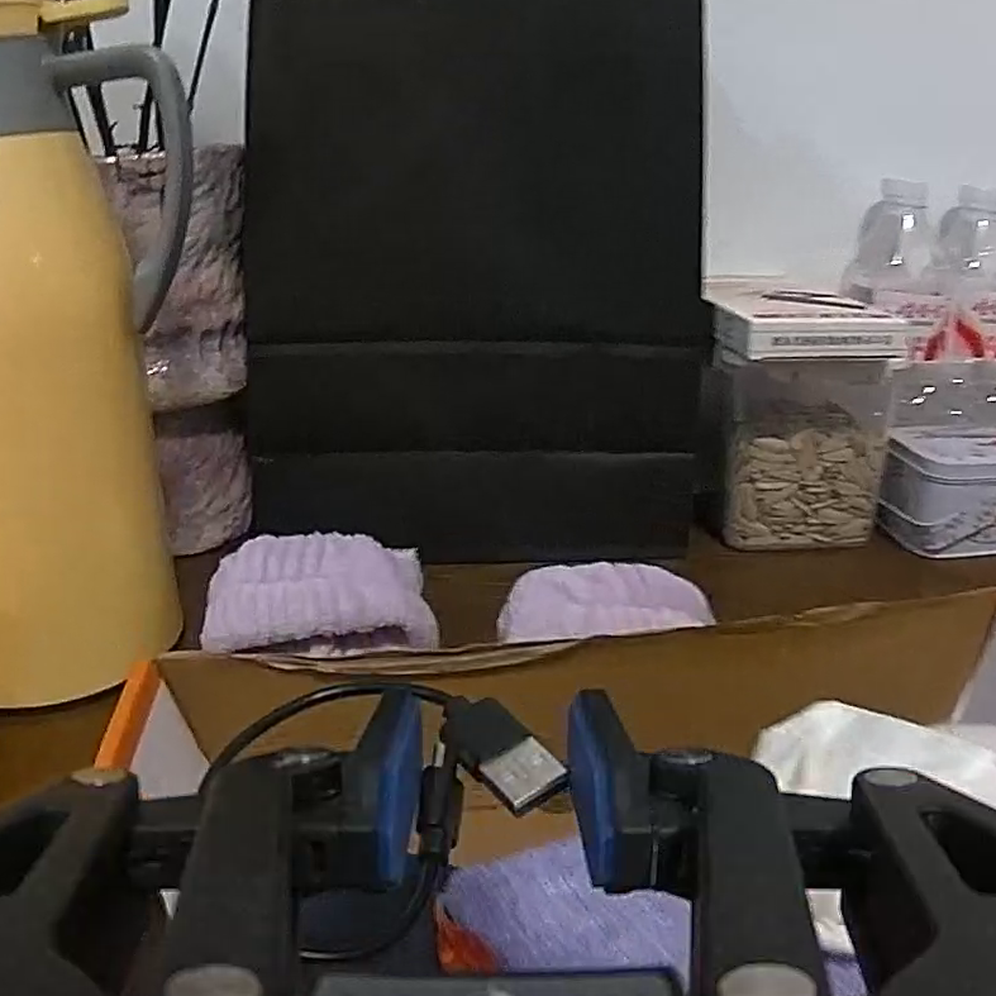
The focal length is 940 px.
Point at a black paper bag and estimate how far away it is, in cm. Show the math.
Location: (475, 263)
Edges: (244, 273), (701, 273)
Span in pixels = 701 - 244 = 457 px
Actual span ≈ 25.1 cm
Depth = focal length × actual span / span in pixels = 940 × 25.1 / 457 = 51.6 cm
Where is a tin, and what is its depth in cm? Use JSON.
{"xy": [968, 491], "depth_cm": 52.3}
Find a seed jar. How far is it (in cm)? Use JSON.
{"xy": [804, 466], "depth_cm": 53.0}
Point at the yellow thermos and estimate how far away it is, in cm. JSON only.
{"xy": [13, 390], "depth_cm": 35.0}
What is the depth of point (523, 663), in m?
0.316
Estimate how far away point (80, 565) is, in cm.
38.4
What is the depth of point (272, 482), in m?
0.536
